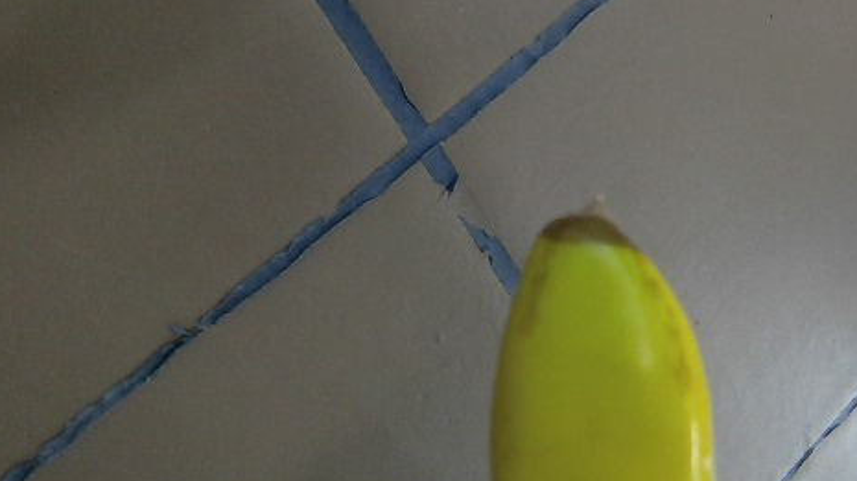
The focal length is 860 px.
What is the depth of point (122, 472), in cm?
30.5
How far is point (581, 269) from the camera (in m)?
0.183
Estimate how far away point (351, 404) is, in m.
0.355
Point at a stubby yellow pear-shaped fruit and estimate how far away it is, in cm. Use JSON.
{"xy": [603, 476], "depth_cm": 16.6}
